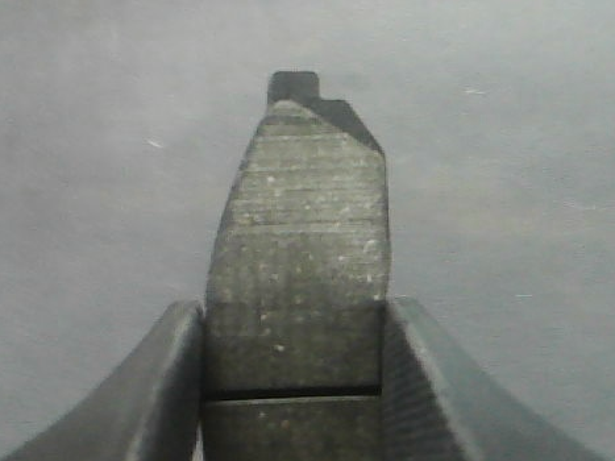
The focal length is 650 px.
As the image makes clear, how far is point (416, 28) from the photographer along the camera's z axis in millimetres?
649

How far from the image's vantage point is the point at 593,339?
0.393 meters

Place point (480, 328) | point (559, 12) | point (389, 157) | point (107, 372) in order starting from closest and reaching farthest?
point (107, 372)
point (480, 328)
point (389, 157)
point (559, 12)

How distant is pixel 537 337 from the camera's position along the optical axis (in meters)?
0.393

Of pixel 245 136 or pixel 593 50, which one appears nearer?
pixel 245 136

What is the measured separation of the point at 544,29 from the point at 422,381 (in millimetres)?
643

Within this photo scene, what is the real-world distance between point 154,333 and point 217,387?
16 mm

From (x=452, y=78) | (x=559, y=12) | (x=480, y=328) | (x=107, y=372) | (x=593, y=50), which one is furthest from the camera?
(x=559, y=12)

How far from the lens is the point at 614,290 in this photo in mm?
419

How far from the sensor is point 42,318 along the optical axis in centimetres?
38.9

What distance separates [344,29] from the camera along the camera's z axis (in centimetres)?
64.3

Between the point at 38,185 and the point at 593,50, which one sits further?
the point at 593,50

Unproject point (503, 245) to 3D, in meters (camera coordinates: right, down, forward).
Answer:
(0.131, 0.010, 0.442)

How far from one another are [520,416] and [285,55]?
1.814 feet

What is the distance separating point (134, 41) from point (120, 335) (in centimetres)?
34.3

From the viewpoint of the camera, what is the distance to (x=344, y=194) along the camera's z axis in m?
0.132

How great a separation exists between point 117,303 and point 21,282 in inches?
2.50

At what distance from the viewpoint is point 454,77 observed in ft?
1.927

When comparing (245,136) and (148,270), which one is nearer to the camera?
(148,270)

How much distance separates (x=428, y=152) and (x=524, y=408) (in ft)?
1.413

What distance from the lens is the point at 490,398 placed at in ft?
0.299

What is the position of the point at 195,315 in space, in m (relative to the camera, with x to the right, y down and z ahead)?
(-0.020, 0.015, 0.120)

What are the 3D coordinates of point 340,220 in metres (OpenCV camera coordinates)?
(0.007, -0.002, 0.129)
